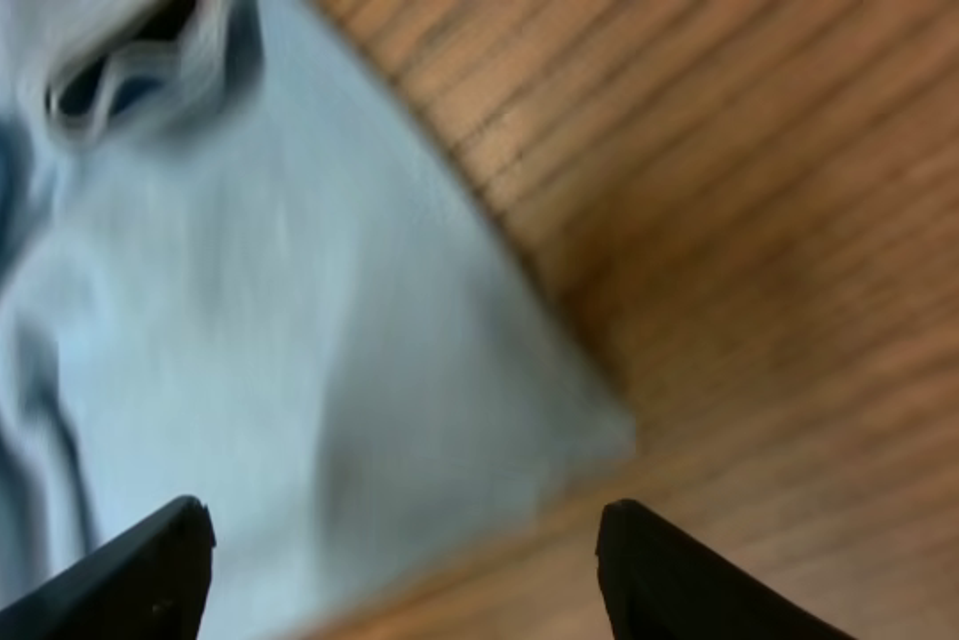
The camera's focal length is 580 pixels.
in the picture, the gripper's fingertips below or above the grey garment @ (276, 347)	below
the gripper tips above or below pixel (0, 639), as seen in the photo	above
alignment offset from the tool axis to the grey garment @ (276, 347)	3 cm to the left / 0 cm up
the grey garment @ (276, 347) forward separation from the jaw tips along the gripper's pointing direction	6 cm
